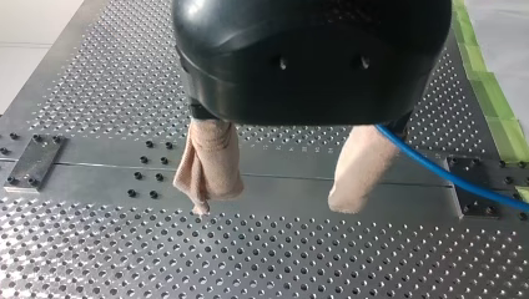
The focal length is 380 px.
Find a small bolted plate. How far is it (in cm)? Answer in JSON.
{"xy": [26, 177], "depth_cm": 53.4}
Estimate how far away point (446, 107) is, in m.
0.637
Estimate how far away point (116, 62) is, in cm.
70.6
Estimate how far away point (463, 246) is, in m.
0.479
